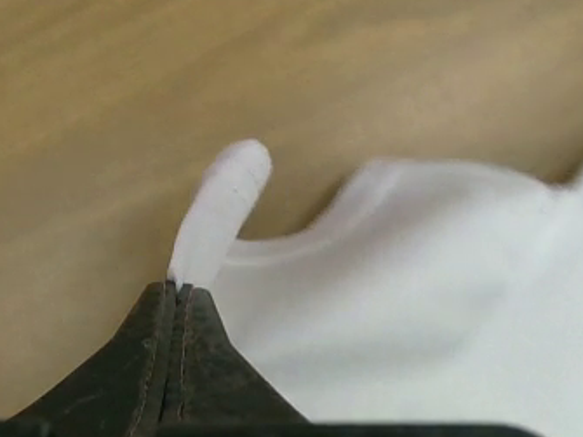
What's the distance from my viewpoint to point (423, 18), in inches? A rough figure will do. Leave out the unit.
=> 11
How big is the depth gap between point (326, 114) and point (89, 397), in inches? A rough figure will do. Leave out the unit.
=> 7
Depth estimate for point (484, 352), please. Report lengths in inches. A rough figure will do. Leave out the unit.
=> 10
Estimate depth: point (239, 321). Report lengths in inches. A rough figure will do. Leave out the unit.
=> 10
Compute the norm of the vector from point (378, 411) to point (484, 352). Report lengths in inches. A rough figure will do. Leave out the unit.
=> 2
